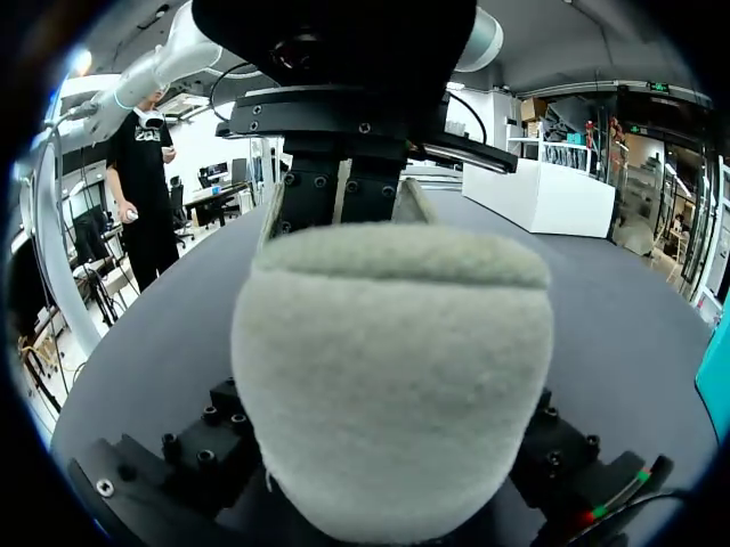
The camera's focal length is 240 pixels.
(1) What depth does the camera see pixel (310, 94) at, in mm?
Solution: 69mm
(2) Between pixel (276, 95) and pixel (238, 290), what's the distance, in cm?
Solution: 22.6cm
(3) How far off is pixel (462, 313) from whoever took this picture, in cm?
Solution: 4.0cm
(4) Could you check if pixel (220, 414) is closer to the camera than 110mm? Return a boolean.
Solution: true
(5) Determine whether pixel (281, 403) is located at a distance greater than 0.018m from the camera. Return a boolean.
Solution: true
